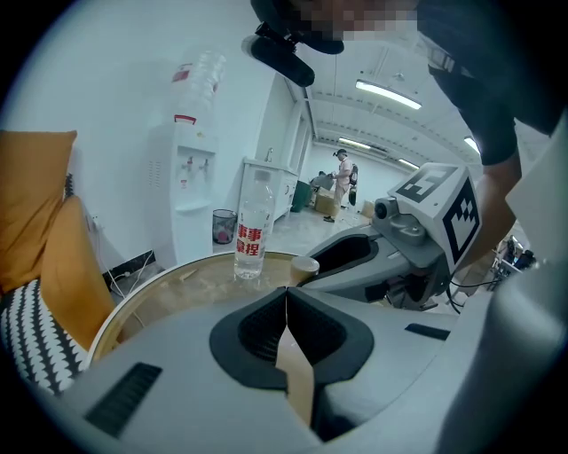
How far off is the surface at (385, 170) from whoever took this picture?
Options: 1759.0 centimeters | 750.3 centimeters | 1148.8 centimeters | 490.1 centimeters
490.1 centimeters
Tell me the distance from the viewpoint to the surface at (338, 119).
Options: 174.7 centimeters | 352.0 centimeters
352.0 centimeters
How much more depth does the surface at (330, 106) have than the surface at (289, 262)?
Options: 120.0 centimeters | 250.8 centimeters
250.8 centimeters
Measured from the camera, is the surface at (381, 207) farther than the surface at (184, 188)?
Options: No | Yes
No
